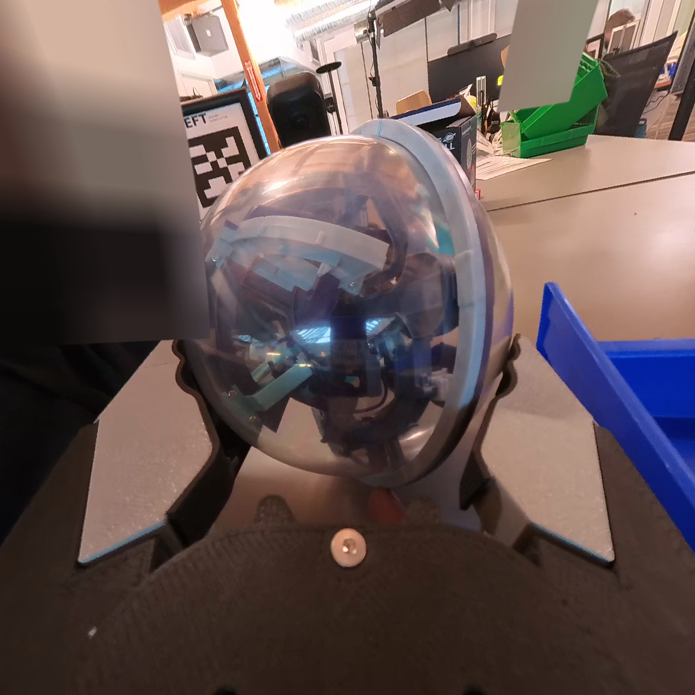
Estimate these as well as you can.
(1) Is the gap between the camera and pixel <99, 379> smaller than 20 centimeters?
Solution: No.
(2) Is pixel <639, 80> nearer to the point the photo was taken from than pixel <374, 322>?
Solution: No.
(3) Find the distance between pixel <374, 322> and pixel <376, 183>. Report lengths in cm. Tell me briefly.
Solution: The Euclidean distance from pixel <374, 322> to pixel <376, 183> measures 4.8 centimeters.
